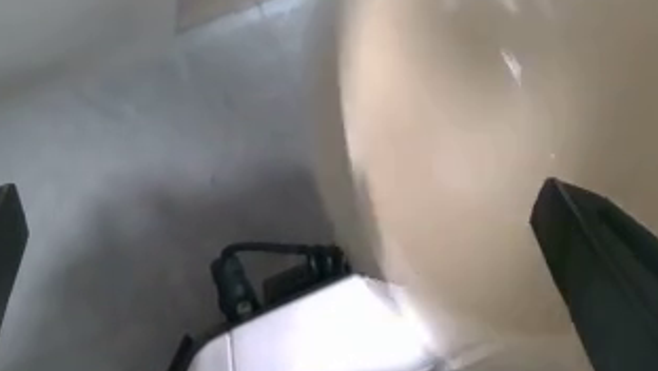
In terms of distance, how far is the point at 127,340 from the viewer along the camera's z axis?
26.78 inches

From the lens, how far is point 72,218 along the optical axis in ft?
2.227

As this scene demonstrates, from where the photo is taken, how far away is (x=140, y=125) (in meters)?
0.713

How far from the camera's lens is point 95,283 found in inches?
26.68

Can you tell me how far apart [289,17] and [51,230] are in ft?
1.150

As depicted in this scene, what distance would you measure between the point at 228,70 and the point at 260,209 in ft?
0.512

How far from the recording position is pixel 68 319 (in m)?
0.665

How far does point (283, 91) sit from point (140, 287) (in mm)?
266

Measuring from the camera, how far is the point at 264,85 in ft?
2.496

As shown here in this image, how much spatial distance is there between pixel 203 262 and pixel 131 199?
0.331 ft

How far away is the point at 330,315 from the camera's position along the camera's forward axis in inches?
19.25

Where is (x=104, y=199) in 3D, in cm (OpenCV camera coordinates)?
(-23.5, 1.4, 69.1)

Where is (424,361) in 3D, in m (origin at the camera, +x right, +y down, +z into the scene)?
(0.069, 0.131, 0.511)

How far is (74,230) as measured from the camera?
26.67 inches

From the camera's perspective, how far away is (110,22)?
51.0 centimetres

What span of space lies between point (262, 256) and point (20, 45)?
0.345m

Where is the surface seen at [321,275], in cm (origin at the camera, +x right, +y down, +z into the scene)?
(-0.7, 6.6, 49.8)
